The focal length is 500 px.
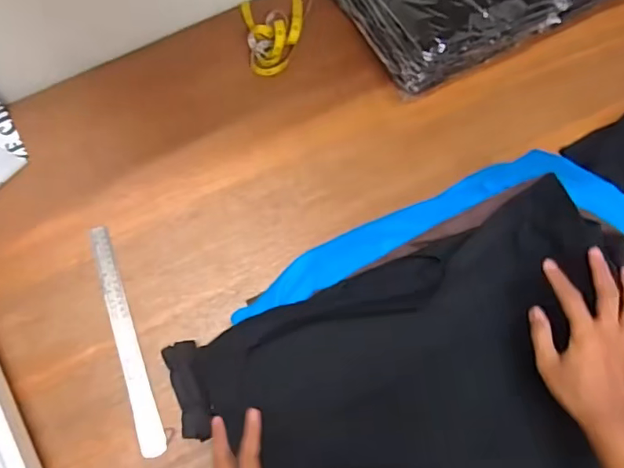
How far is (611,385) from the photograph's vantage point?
523 millimetres

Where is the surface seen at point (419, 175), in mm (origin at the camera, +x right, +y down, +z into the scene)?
(160, -87, 767)

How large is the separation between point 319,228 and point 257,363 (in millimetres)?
260

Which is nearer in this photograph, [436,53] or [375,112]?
[436,53]

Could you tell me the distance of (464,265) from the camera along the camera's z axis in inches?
24.87

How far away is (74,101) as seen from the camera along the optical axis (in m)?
0.750

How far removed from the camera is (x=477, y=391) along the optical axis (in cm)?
59.7

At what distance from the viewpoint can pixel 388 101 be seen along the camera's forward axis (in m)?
0.818

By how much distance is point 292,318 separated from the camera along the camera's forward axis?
56.4 centimetres

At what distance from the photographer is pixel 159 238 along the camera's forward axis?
0.723 metres

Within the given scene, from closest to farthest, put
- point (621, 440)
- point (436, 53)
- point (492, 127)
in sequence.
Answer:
point (621, 440) → point (436, 53) → point (492, 127)

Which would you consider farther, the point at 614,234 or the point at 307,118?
the point at 307,118

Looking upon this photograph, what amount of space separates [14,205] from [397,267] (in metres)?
0.563

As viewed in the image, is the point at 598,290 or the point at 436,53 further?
the point at 436,53

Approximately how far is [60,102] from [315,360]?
1.829ft

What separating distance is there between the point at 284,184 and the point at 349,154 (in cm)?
11.3

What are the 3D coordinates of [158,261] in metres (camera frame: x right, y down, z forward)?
(-0.226, 0.040, 0.713)

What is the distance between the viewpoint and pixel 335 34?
0.853 m

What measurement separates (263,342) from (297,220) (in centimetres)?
23.9

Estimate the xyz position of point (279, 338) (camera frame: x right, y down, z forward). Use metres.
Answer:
(-0.037, 0.119, 0.556)

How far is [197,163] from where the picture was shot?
0.760 meters

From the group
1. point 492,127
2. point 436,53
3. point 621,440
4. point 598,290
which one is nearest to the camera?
point 621,440

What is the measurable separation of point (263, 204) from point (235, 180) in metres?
0.058
